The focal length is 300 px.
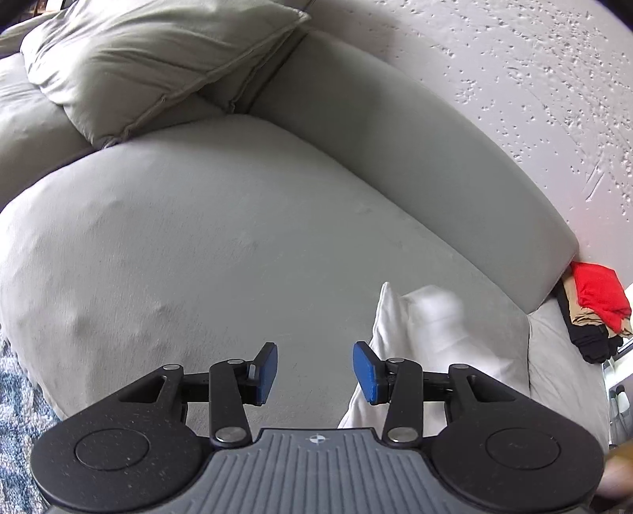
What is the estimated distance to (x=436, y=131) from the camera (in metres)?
0.540

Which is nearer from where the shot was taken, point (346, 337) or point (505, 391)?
point (505, 391)

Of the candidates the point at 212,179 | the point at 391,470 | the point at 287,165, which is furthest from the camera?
the point at 287,165

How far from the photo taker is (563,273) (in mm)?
615

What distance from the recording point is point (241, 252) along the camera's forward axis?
0.287 metres

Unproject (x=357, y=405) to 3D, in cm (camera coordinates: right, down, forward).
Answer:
(3.1, 10.2, 21.9)

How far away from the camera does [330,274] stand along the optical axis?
13.20 inches

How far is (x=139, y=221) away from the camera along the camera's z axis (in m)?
0.244

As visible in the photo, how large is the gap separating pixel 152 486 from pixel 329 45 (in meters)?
0.758

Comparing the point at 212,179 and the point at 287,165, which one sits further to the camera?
the point at 287,165

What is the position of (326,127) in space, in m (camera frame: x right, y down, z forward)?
(0.018, -0.328, 0.581)

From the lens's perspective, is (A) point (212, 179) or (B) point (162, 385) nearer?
(B) point (162, 385)

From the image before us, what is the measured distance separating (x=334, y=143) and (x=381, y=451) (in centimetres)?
62.7

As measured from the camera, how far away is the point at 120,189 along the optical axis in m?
0.256

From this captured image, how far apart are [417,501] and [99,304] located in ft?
0.739

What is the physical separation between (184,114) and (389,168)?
0.427 meters

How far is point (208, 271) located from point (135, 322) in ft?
0.279

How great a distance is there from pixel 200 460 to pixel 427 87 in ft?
2.645

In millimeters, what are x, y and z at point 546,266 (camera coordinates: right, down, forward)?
(566, -28, 568)

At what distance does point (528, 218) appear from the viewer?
549mm

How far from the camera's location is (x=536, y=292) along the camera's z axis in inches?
23.19

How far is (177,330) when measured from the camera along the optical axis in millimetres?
197

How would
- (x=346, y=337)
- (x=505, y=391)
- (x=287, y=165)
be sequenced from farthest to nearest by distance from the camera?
(x=287, y=165)
(x=346, y=337)
(x=505, y=391)
